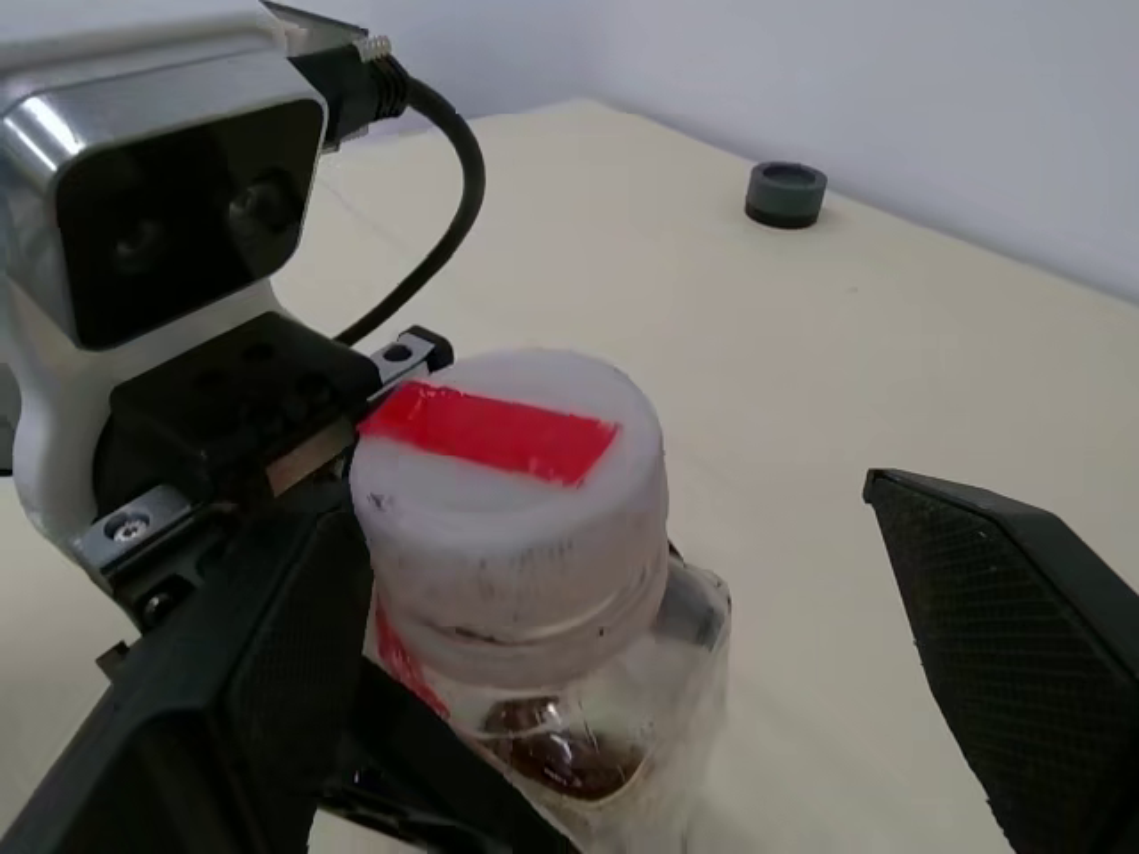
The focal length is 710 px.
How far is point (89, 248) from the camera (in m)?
0.09
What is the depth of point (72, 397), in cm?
13.0
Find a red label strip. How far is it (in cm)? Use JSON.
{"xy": [552, 445], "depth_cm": 9.3}
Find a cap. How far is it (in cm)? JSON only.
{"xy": [511, 490], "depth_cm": 8.8}
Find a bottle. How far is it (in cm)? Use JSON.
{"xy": [540, 614], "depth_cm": 9.0}
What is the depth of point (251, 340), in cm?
14.3
